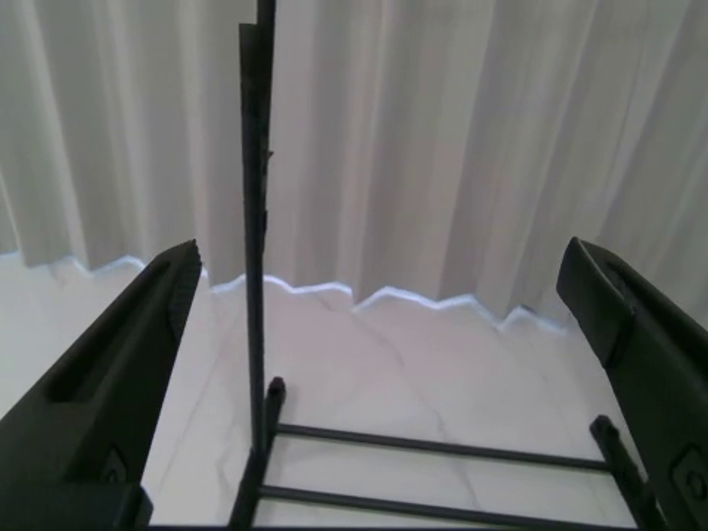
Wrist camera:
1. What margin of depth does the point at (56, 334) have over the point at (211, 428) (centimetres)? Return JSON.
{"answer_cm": 19}
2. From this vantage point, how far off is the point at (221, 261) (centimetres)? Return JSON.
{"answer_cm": 138}
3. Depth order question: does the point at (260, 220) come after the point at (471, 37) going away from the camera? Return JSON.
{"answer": false}
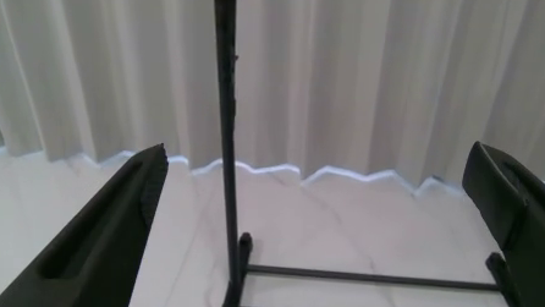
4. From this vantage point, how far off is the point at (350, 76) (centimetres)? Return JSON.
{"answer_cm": 136}
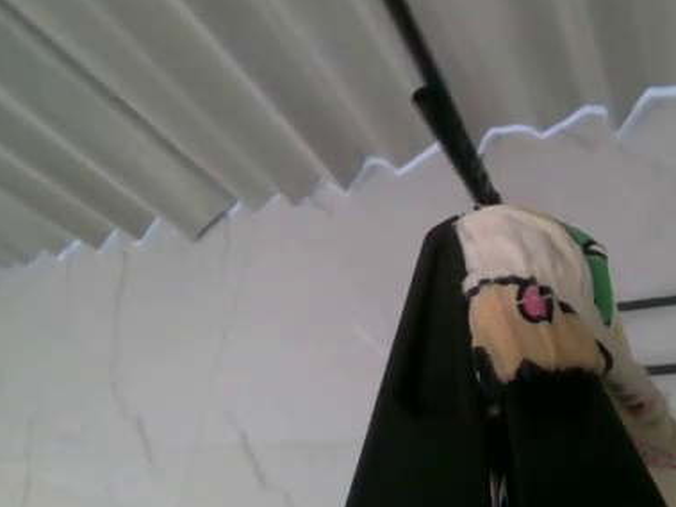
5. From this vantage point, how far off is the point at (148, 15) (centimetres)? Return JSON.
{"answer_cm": 138}
